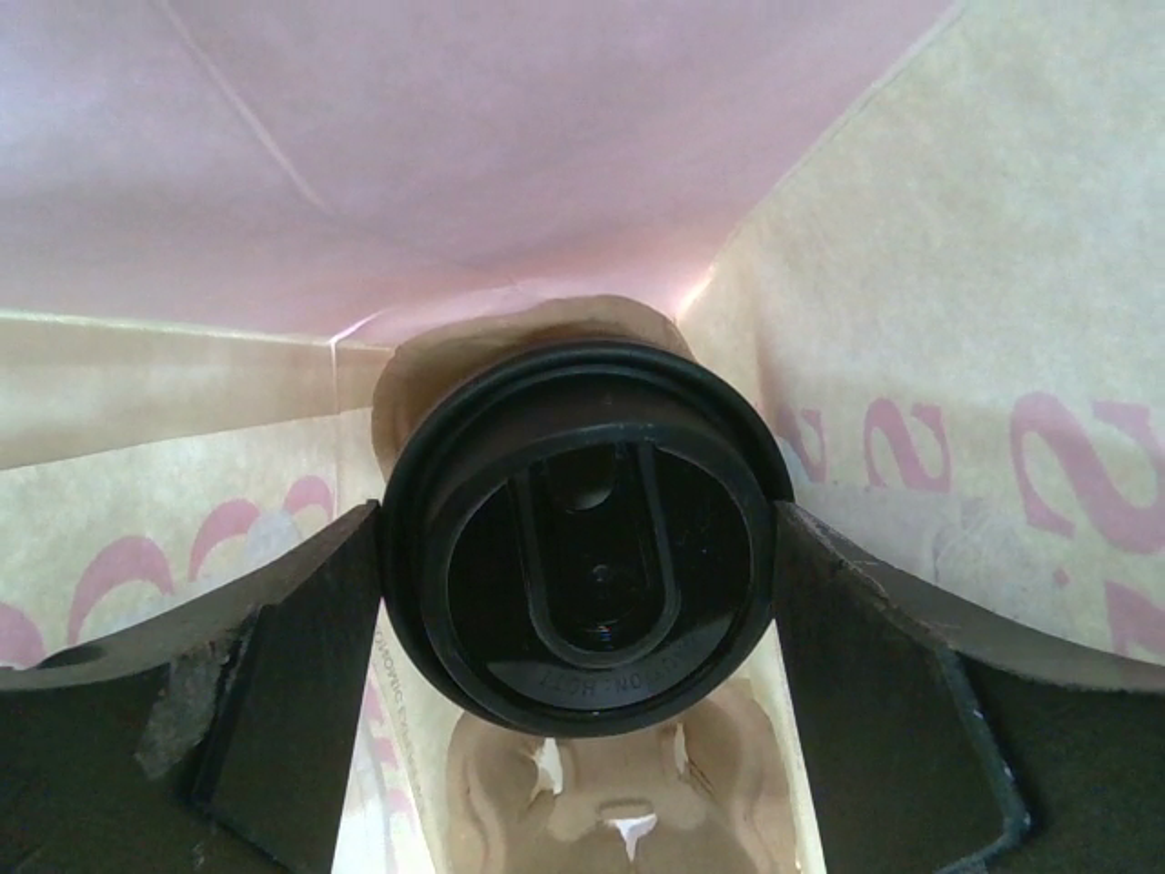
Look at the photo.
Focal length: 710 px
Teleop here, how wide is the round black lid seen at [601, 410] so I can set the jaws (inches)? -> 3.2 inches
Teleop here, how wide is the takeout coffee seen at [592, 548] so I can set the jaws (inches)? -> 3.1 inches
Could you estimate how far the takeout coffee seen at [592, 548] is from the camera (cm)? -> 14.7 centimetres
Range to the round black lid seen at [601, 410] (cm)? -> 13.2 centimetres
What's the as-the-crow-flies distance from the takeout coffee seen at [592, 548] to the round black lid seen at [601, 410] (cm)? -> 3.2 centimetres
